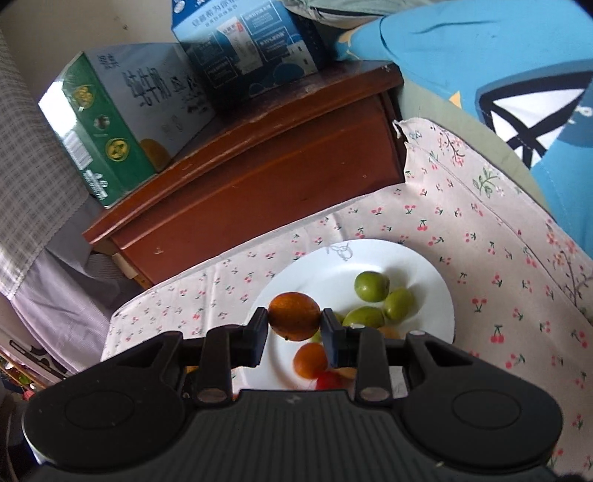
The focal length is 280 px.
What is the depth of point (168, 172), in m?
0.30
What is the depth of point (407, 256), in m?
0.26
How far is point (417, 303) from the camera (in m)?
0.22
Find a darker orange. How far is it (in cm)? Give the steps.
Pixel: (294, 311)
Endpoints: (294, 292), (294, 340)
Apparent size = 340 - 292 = 48 px
Real size: about 2.6 cm
Depth = focal length * real size / apparent size = 280 * 2.6 / 48 = 15.2 cm
